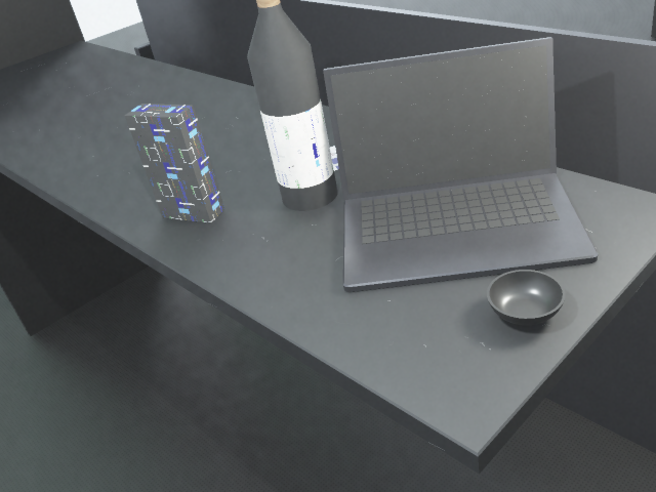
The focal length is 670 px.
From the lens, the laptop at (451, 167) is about 971 millimeters away.
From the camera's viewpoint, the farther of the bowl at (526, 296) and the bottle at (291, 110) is the bottle.
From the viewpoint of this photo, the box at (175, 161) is 986 millimeters away.
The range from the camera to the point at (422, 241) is 880 millimeters.
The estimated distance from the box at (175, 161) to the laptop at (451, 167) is 401 millimeters.
